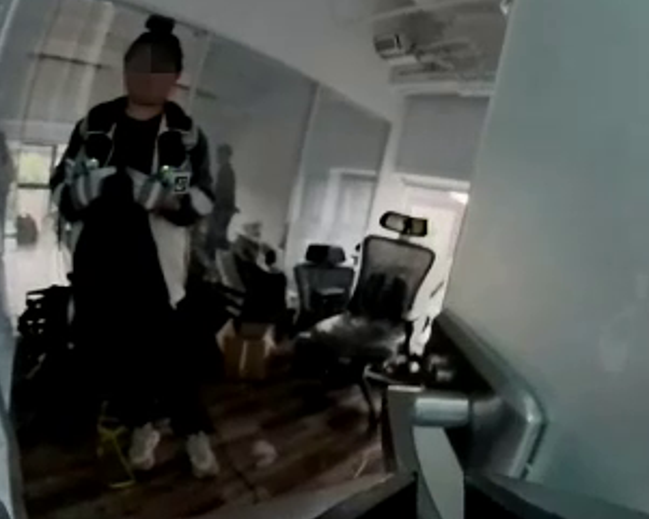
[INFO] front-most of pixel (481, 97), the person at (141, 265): the person at (141, 265)
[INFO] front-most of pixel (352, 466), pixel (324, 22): pixel (352, 466)
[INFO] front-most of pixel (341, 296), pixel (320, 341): pixel (320, 341)
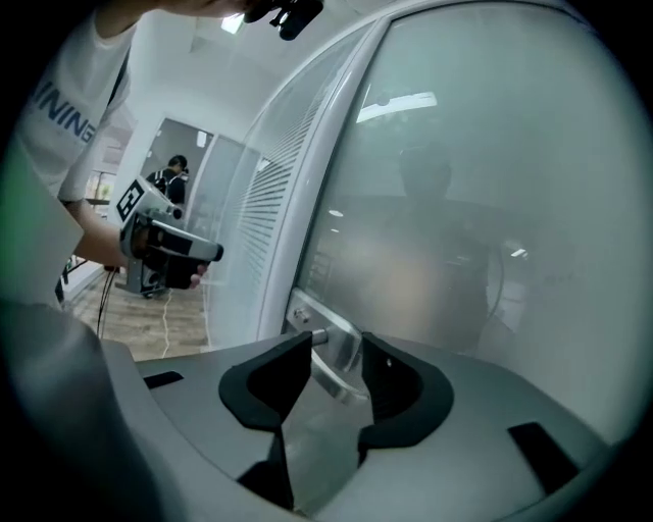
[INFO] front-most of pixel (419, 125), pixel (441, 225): pixel (441, 225)
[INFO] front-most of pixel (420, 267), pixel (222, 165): pixel (420, 267)
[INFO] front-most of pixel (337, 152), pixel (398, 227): pixel (398, 227)
